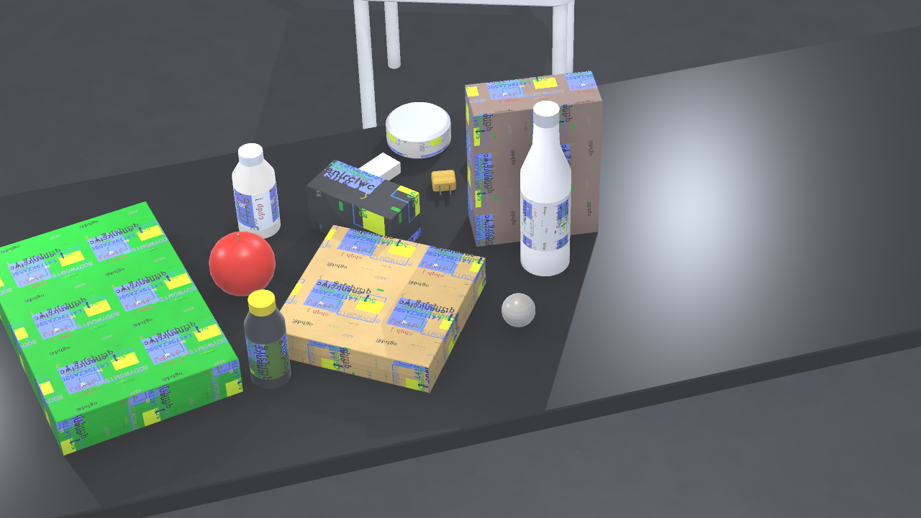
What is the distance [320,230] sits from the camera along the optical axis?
7.662 feet

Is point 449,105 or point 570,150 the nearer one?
point 570,150

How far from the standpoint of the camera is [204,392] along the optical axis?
210.3 centimetres

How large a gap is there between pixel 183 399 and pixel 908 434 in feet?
5.263

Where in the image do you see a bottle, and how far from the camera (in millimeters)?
[266, 342], 2084 millimeters

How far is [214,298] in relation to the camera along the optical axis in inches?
88.60

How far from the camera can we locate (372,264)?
87.66 inches

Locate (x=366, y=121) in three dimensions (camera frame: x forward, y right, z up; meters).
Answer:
(3.738, -0.188, 0.274)

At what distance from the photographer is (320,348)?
2.136m

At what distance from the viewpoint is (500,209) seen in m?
2.275

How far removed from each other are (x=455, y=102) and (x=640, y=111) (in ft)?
5.028

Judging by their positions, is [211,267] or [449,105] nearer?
[211,267]

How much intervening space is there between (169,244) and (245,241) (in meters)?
0.098

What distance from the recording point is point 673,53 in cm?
413.2

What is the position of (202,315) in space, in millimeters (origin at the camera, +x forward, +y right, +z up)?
(2150, -297, -65)

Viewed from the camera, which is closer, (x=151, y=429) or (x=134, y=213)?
(x=151, y=429)

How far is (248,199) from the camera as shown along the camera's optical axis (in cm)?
228.8

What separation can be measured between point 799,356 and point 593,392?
24.7cm
